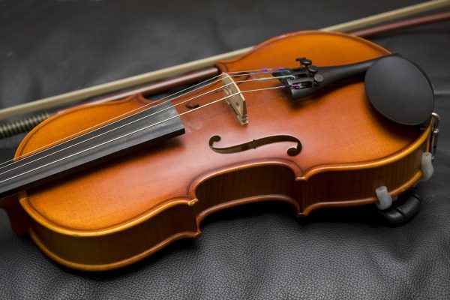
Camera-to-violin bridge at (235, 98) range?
around 66.7 cm

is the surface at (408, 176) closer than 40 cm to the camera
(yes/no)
no

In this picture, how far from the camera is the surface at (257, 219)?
around 69.2 cm

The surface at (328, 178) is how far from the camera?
around 64.5 cm

